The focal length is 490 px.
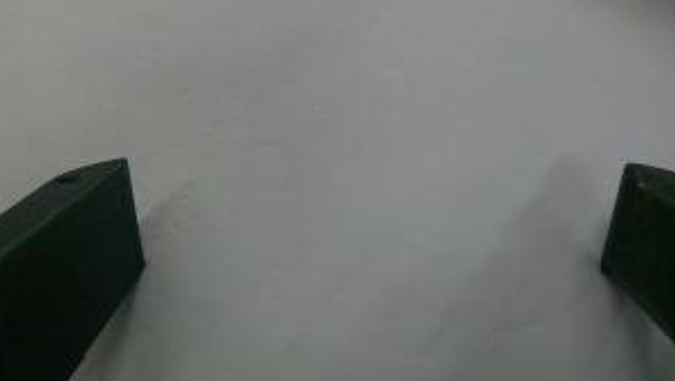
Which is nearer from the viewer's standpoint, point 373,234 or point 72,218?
point 72,218

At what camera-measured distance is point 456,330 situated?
92 mm

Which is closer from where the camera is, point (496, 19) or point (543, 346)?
point (543, 346)

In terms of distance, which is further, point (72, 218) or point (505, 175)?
point (505, 175)

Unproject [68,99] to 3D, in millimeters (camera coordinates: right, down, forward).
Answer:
(-62, -21, 112)

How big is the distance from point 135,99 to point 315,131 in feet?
0.139

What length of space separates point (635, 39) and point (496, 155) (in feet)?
0.179

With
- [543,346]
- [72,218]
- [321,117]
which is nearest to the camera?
[72,218]

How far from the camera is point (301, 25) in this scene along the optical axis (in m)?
0.123

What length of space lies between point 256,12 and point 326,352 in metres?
0.085

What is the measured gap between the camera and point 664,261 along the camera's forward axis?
72 millimetres

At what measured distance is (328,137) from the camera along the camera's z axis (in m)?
0.110

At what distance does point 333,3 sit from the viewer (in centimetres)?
12.7

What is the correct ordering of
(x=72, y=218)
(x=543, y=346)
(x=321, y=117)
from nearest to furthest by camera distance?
(x=72, y=218) → (x=543, y=346) → (x=321, y=117)

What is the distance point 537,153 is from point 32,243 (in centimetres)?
9.8

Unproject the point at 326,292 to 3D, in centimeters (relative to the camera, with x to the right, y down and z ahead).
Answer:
(-0.2, 2.0, 9.5)

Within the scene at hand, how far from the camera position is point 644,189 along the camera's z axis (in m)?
0.073

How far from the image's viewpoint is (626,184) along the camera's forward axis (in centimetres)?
7.7

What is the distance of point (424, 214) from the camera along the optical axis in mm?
102

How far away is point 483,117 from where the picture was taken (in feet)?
0.371

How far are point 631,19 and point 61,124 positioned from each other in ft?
0.473

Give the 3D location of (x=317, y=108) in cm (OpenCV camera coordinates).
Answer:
(-0.5, -1.9, 11.3)
